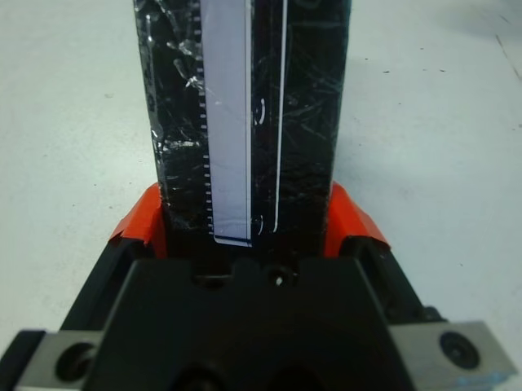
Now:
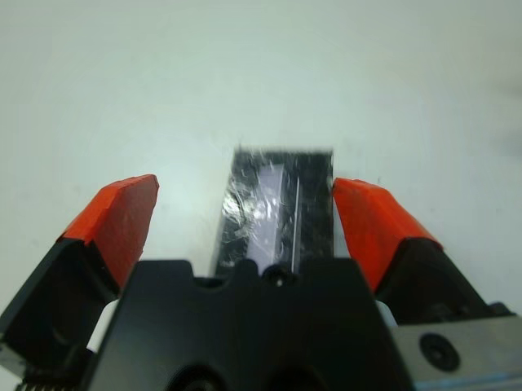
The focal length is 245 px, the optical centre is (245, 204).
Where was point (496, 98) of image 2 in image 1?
out of view
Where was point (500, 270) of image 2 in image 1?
[455, 137]
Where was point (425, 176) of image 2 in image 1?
[382, 57]
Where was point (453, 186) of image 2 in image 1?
[409, 65]
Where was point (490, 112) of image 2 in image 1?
out of view
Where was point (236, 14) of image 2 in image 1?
out of view
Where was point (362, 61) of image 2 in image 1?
out of view
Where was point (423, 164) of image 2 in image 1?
[379, 45]
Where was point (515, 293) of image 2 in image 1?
[470, 155]
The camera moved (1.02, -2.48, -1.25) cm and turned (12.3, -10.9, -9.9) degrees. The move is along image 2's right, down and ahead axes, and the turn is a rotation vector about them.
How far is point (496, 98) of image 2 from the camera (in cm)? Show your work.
Match in image 1: out of view, so can't triangulate
Depth by eye ≈ 20.0 cm
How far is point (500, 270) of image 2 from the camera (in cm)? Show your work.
Match in image 1: (455, 137)
Lens distortion: too large to triangulate
Depth by eye ≈ 13.7 cm
